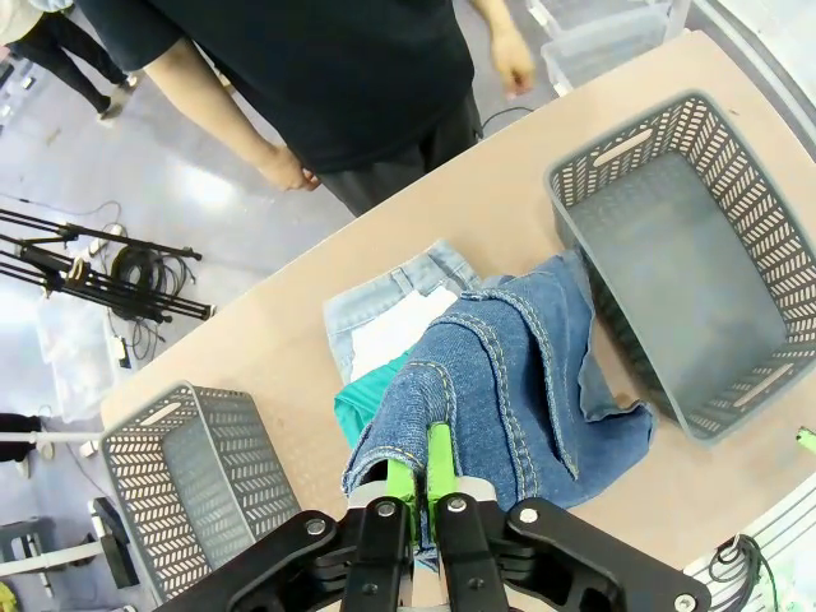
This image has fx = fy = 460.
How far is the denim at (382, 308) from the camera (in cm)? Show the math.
Actual size ≈ 18.7 cm
Edge pixels: (331, 346), (458, 253)
Apparent size = √((458 - 331)² + (346 - 253)²) = 157 px
Distance = focal length · actual size / apparent size = 460 · 18.7 / 157 = 54.8 cm
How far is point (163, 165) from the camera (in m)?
1.997
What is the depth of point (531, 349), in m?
0.213
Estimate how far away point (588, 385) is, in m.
0.463
